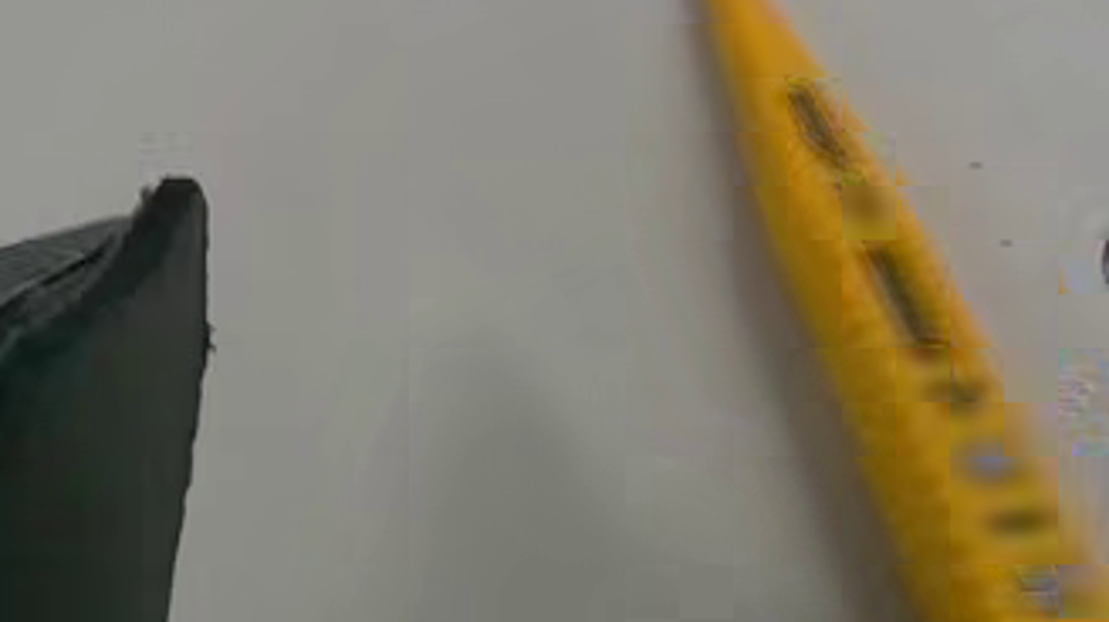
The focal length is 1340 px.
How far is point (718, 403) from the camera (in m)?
0.15
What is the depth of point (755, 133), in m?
0.17
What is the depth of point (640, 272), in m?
0.17
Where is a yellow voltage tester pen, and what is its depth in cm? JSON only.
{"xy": [1012, 600], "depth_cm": 12.7}
